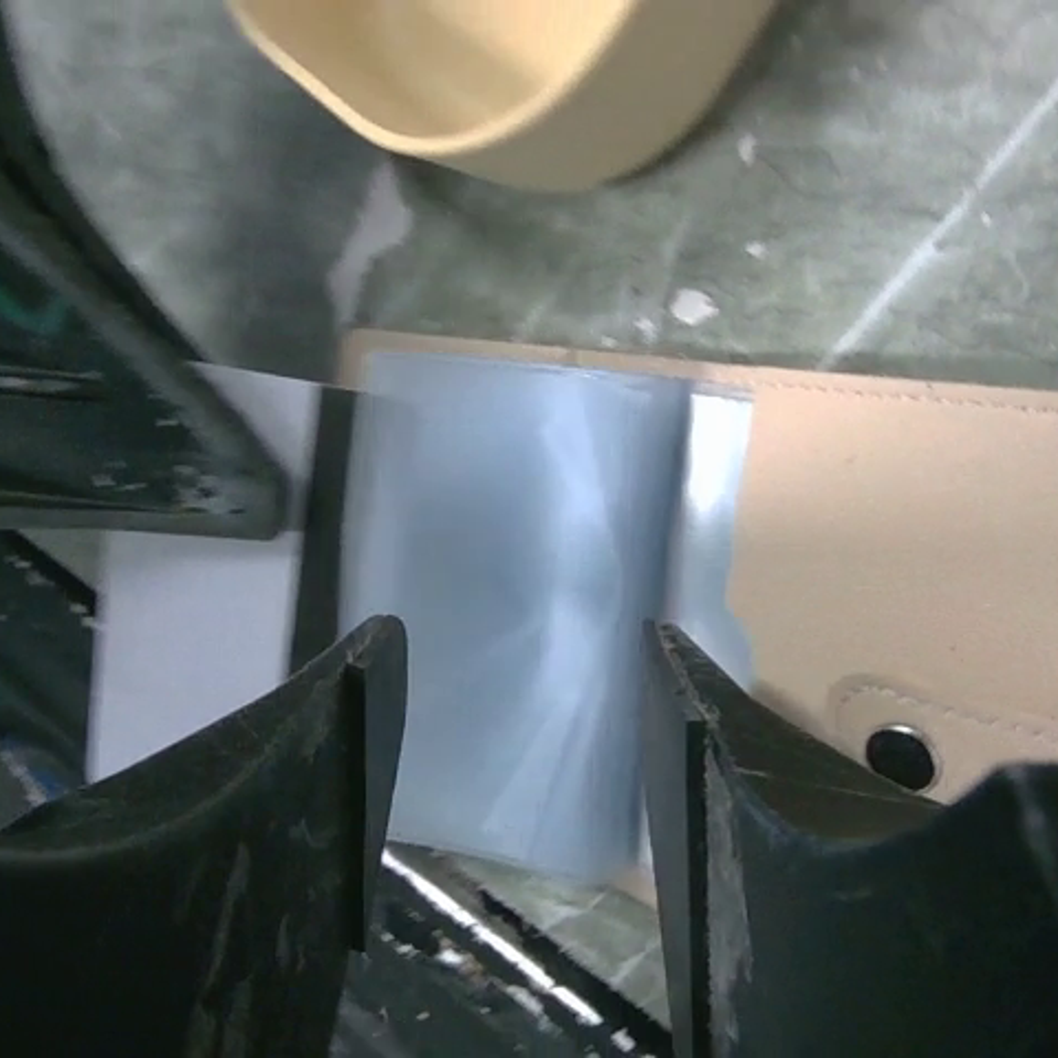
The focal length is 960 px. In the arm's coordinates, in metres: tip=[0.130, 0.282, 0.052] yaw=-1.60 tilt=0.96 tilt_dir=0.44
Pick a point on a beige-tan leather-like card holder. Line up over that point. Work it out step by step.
Beige-tan leather-like card holder: pixel (940, 497)
Where the gripper would land: (623, 618)
Error right in the image ≈ 0.056 m
Error up in the image ≈ 0.024 m
Image right, in the arm's axes = (cos(yaw), sin(yaw)) = (cos(-1.60), sin(-1.60)) = (-0.029, -1.000)
Image up, in the arm's axes = (-sin(yaw), cos(yaw)) = (1.000, -0.029)
Move = error right × image right + error up × image up = 0.056 × (-0.029, -1.000) + 0.024 × (1.000, -0.029) = (0.022, -0.057) m
Goal = tip + move = (0.130, 0.282) + (0.022, -0.057) = (0.152, 0.225) m
Length of the move = √(0.022² + (-0.057)²) = 0.061 m
Lined up before moving (within 0.02 m)? 0.061 ≥ 0.02, so no
